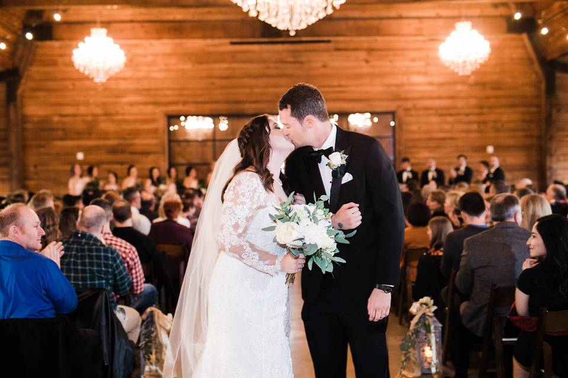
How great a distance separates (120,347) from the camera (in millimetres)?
4176

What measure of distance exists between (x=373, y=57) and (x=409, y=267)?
10245 millimetres

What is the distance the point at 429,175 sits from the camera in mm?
15070

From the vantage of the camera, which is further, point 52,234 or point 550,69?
point 550,69

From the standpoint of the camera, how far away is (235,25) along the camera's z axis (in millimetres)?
14812

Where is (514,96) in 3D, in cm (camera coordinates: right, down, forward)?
(566, -228, 1623)

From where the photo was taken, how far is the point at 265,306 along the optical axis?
3.27 m

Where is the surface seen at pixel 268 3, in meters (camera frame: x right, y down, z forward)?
(-0.22, -2.59, 9.20)

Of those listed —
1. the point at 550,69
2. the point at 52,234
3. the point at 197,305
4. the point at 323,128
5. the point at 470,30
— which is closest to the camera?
the point at 323,128

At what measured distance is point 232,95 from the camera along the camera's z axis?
16.0 metres

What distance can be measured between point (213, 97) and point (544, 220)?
1308cm

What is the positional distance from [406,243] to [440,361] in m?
2.01

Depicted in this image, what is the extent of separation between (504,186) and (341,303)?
17.8ft

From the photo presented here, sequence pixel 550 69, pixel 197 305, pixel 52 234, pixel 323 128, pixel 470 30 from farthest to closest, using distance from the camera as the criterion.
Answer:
pixel 550 69 → pixel 470 30 → pixel 52 234 → pixel 197 305 → pixel 323 128

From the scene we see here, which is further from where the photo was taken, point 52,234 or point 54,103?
point 54,103

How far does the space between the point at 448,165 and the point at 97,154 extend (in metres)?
8.60

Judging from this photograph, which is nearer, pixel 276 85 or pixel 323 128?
pixel 323 128

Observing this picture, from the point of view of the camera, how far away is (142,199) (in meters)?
9.25

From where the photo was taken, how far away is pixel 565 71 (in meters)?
15.7

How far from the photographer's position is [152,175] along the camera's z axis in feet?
50.0

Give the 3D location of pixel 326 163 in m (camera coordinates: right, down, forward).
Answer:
(0.18, -0.11, 2.88)

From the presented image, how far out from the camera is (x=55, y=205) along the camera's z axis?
7773 millimetres

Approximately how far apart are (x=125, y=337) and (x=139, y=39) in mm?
12159
